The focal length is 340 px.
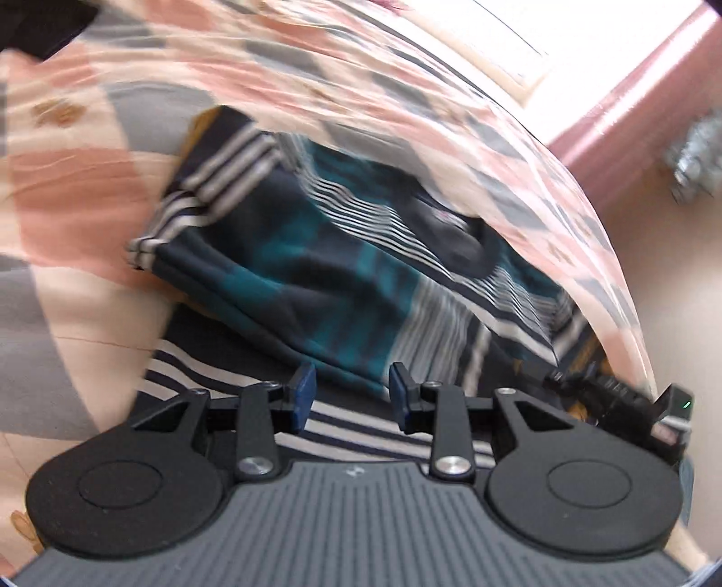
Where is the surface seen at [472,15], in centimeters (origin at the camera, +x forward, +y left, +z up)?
(149.3, -72.6, 171.3)

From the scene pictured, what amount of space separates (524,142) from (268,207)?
2.936 ft

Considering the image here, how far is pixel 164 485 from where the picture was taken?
0.160ft

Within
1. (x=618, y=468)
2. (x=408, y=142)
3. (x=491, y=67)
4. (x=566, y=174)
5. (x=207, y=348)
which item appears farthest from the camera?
(x=491, y=67)

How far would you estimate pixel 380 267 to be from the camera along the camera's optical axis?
0.291 m

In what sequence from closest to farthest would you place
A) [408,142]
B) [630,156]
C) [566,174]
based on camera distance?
1. [408,142]
2. [566,174]
3. [630,156]

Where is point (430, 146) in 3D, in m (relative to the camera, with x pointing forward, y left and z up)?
(0.492, -0.118, 0.226)

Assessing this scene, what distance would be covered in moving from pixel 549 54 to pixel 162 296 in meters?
2.454

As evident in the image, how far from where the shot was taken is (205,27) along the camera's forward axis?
0.381 meters

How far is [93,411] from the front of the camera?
13.2 cm

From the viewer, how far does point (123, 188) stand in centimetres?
21.7

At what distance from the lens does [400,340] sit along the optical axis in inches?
10.33

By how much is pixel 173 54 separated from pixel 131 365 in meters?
0.409

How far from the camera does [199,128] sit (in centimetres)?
24.4

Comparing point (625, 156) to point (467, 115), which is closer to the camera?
point (467, 115)

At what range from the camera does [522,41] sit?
152.6cm

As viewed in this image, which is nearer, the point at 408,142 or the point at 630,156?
the point at 408,142

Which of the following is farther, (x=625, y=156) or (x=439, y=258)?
(x=625, y=156)

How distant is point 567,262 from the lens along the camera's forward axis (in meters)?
0.556

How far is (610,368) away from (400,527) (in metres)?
0.553

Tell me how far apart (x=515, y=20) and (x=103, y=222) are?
237.7cm

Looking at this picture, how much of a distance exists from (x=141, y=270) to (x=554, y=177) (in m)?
1.037

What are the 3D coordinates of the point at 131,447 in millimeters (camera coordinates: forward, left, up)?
(57, 50, -35)
